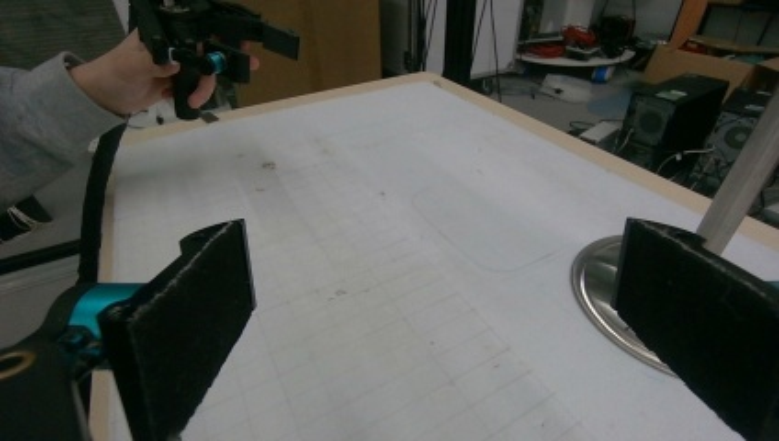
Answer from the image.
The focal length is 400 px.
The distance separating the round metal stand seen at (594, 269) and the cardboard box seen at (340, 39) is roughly 2056 millimetres.
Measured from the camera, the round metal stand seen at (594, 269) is 320 millimetres away.
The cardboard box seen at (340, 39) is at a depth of 2078 millimetres.
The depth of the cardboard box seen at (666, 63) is 2308 millimetres.
